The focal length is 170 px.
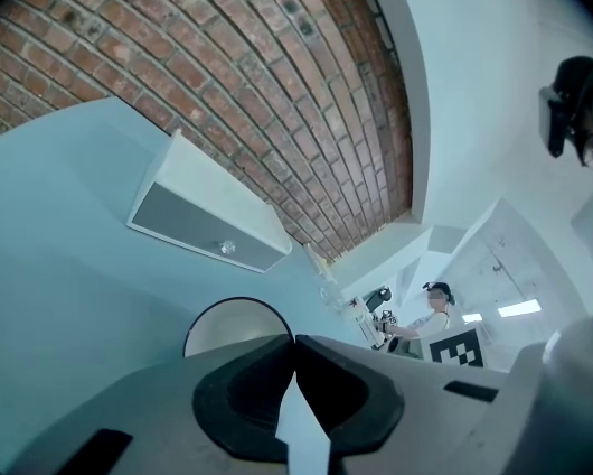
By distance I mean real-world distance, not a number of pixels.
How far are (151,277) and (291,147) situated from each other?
504mm

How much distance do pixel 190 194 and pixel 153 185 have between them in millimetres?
38

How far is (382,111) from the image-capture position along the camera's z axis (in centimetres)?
50.5

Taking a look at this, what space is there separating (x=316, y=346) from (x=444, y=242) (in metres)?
1.369

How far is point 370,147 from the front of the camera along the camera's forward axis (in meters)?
0.601

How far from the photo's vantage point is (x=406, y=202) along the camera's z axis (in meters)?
0.961

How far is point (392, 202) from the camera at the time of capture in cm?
90.0

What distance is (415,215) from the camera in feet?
3.093

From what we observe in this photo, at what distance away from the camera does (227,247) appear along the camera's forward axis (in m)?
0.217

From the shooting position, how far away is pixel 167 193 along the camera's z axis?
136 millimetres

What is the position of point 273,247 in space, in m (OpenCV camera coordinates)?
(-0.038, 0.016, 0.278)

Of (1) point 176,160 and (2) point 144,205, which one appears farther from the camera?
(1) point 176,160

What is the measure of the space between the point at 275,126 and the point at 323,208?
1.307 feet

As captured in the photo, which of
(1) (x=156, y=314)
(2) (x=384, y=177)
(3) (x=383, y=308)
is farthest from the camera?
(3) (x=383, y=308)

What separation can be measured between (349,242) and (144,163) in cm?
100.6

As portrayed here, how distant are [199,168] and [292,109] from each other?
14.45 inches

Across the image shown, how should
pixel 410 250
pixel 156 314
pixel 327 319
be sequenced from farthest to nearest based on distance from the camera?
pixel 410 250 > pixel 327 319 > pixel 156 314

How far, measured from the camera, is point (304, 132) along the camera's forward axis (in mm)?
483

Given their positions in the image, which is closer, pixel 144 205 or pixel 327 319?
pixel 144 205

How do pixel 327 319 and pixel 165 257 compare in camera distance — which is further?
pixel 327 319

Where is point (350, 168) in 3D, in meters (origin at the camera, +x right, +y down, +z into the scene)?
(0.215, -0.275, 0.641)

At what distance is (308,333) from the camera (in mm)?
328

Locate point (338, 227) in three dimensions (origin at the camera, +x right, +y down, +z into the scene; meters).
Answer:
(0.220, -0.052, 0.878)
